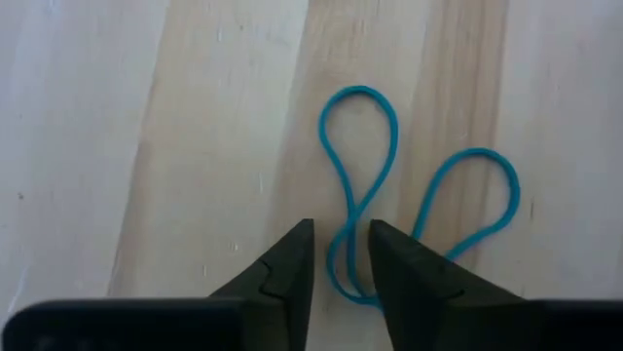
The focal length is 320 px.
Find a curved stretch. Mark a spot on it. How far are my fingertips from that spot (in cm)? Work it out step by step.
Where the fingertips would meet: pixel (343, 233), depth: about 11.0 cm
Curved stretch: pixel (362, 297), depth: about 10.5 cm
Ahead = object depth - fingertip depth = 10.5 - 11.0 = -0.5 cm
Right of the fingertips: about 0.6 cm
Down from the fingertips: about 2.1 cm
Straight-line distance = sqrt(ahead^2 + right^2 + down^2) = sqrt((-0.5)^2 + 0.6^2 + 2.1^2) = 2.2 cm
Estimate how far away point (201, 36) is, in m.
0.098
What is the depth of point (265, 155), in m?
0.101
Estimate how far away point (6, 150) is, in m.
0.094
